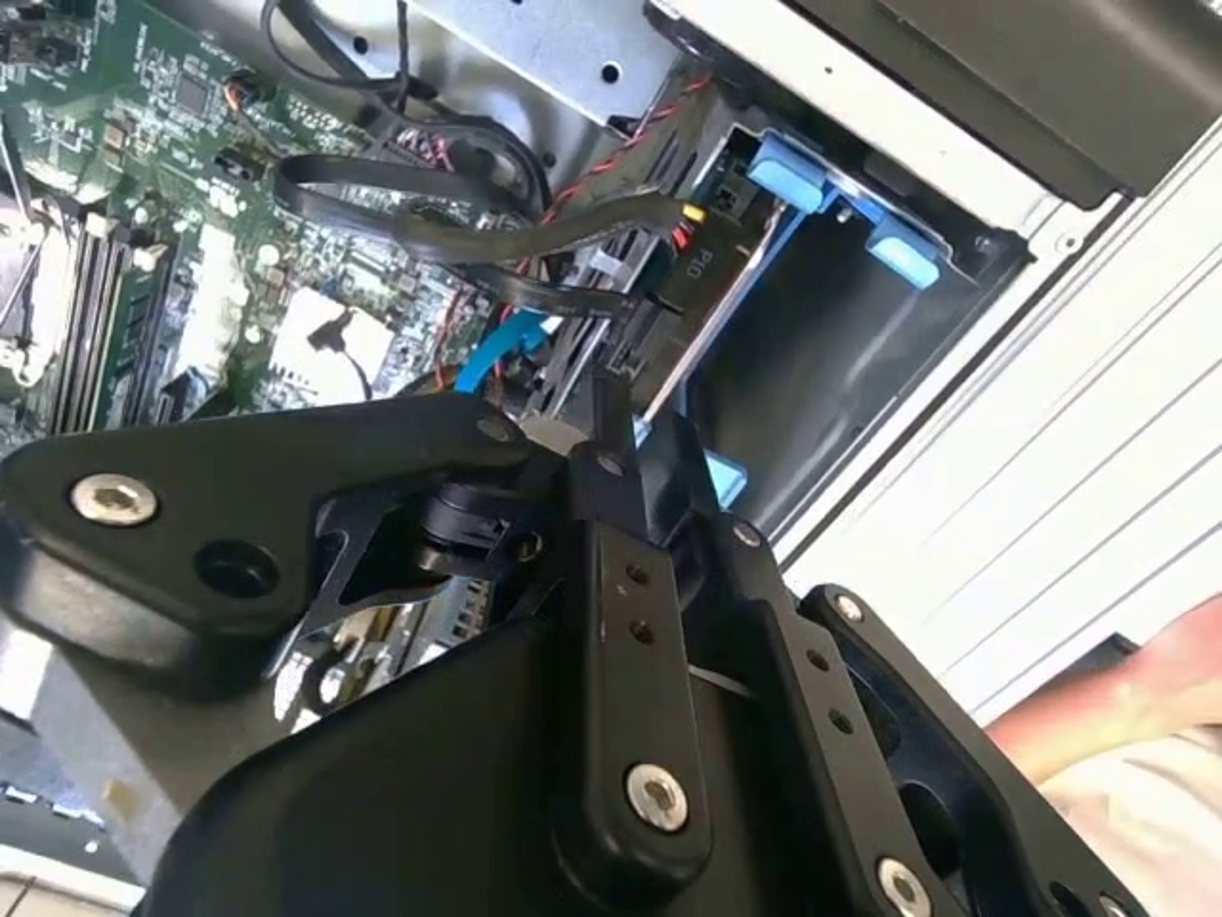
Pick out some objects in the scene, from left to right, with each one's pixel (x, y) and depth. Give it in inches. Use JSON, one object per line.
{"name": "green motherboard", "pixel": [172, 281], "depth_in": 13.0}
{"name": "black cable", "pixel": [455, 127], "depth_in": 11.1}

